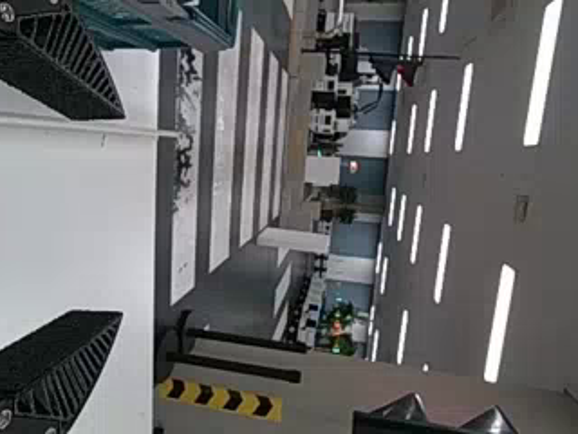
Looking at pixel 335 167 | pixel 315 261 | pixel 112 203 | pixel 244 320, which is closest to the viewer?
pixel 112 203

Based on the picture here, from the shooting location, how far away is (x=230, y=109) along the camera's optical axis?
3373 mm

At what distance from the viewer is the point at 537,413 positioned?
2575 mm

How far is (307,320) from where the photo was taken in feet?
32.323

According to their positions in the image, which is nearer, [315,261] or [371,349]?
[371,349]

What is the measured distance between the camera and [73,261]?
0.431 m

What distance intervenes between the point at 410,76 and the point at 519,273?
3.546 m

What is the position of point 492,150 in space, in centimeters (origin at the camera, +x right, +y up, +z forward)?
(235.9, 77.1, 473.3)

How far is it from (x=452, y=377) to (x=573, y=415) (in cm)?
69.2

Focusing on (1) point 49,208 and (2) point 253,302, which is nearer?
(1) point 49,208

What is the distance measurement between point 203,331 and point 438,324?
4570mm

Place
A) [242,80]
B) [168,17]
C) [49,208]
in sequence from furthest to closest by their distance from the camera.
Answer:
1. [242,80]
2. [49,208]
3. [168,17]

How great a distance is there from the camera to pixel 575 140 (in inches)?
120.22

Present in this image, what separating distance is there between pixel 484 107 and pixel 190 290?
4364 mm

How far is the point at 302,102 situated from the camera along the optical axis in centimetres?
728.3

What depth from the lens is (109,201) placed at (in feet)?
1.613

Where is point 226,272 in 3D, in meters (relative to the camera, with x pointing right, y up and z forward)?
(-0.610, -0.535, 3.769)

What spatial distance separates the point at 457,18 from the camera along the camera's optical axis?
688.2cm

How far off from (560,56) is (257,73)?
2.700m

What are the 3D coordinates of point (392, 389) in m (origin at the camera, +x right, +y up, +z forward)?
(0.694, -1.167, 2.694)

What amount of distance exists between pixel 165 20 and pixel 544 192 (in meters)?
3.817

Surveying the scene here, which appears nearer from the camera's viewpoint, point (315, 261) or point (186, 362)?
point (186, 362)

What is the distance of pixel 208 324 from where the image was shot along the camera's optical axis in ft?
11.065
